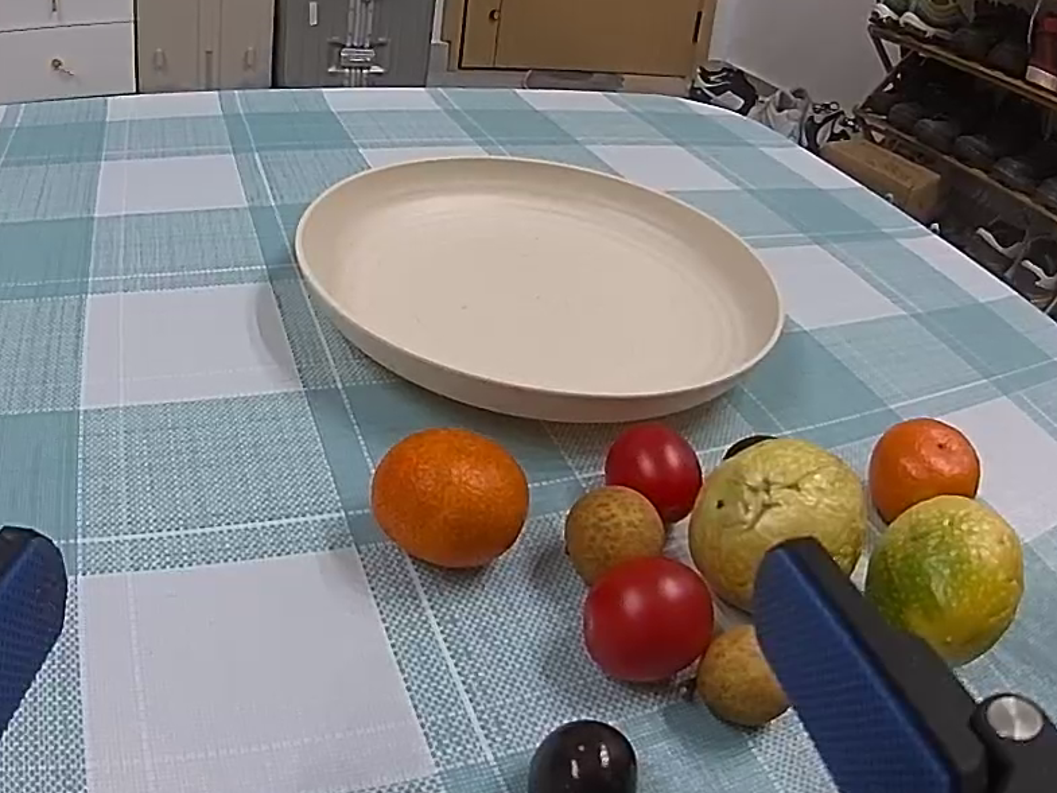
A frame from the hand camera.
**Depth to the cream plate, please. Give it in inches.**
13.7

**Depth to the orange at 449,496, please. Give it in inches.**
7.8

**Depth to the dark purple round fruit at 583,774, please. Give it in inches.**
5.5

